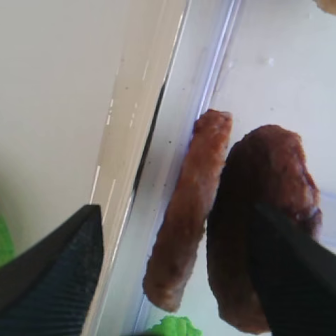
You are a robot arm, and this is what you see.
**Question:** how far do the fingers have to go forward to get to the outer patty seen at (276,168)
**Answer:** 1.2cm

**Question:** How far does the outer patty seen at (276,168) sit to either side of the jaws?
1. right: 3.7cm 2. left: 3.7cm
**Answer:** 1

